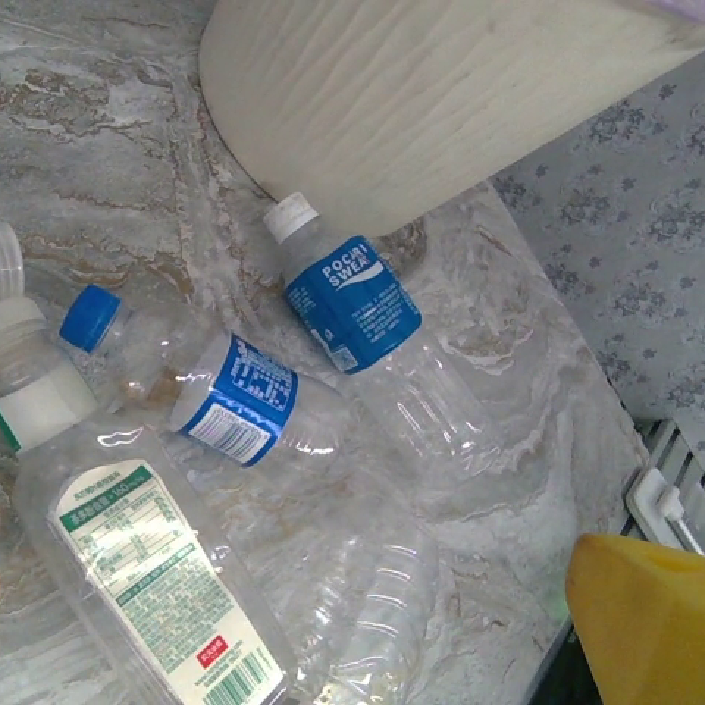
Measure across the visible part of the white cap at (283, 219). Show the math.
True size ≈ 2.9 cm
Edge pixels: (270, 229), (308, 202)
Size in the image = √((308 − 270)² + (229 − 202)²) = 47 px
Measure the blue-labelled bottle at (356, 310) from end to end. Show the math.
True size ≈ 20.8 cm
Edge pixels: (284, 200), (467, 478)
Size in the image = √((467 − 284)² + (478 − 200)²) = 333 px
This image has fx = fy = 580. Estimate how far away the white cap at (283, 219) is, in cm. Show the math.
Depth = focal length × true size / size in the image = 580 × 2.9 / 47 = 35.8 cm
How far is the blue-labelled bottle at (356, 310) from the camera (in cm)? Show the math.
Depth = focal length × true size / size in the image = 580 × 20.8 / 333 = 36.2 cm
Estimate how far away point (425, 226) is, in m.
0.498
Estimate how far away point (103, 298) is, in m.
0.271
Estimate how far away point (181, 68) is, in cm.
40.3
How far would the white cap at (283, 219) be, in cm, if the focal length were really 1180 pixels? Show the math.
Depth = focal length × true size / size in the image = 1180 × 2.9 / 47 = 72.8 cm
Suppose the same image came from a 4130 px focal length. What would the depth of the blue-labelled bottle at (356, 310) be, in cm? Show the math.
Depth = focal length × true size / size in the image = 4130 × 20.8 / 333 = 258.0 cm
